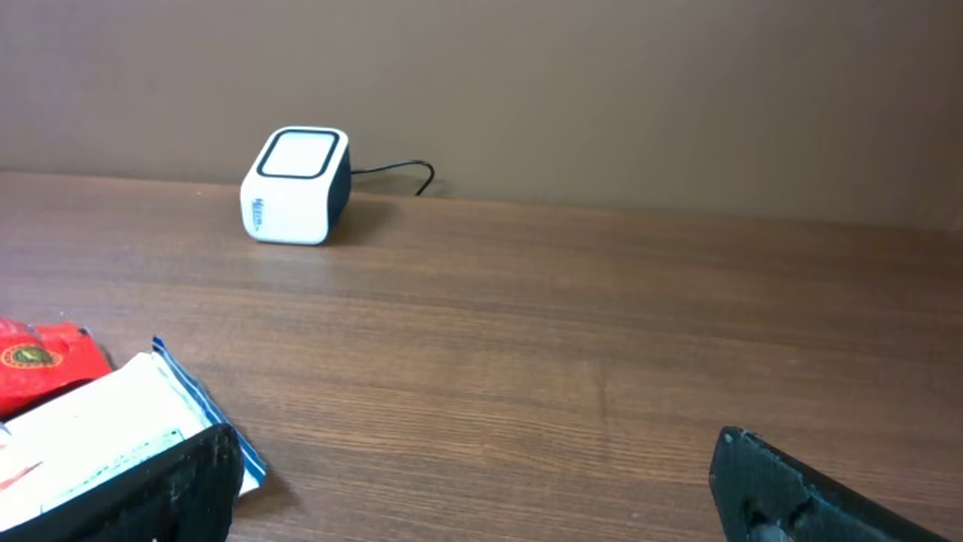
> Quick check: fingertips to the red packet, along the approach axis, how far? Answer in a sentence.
The red packet lies ahead of the gripper tips, along the gripper axis, by 18.1 cm.
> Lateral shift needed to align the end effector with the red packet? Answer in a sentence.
The side offset from the fingertips to the red packet works out to 27.0 cm to the left.
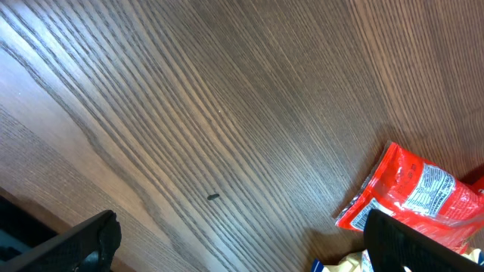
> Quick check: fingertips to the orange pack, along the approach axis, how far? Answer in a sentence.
The orange pack lies ahead of the gripper tips, along the gripper axis, by 12.1 cm.
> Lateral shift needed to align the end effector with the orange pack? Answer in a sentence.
The side offset from the fingertips to the orange pack works out to 16.4 cm to the right.
